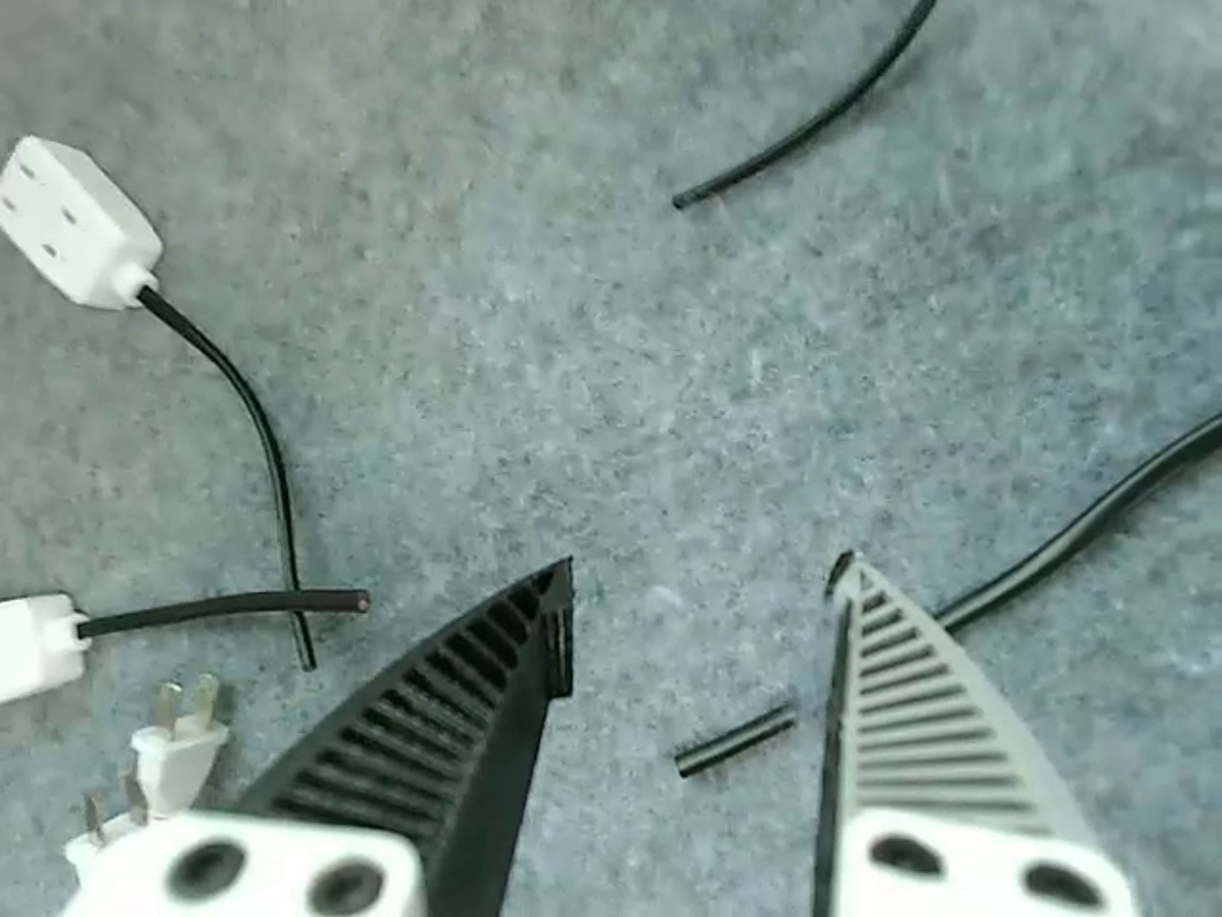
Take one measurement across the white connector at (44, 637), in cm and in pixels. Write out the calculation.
Real size: about 2.8 cm
Edges: (44, 595), (44, 690)
Size in pixels = 690 - 595 = 95 px
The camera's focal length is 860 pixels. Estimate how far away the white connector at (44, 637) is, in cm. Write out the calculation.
Distance = focal length * real size / size in pixels = 860 * 2.8 / 95 = 25.3 cm
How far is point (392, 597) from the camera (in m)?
0.22
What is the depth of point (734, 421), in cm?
19.1
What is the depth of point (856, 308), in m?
0.18
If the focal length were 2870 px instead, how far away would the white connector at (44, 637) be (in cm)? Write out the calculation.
Distance = focal length * real size / size in pixels = 2870 * 2.8 / 95 = 84.6 cm
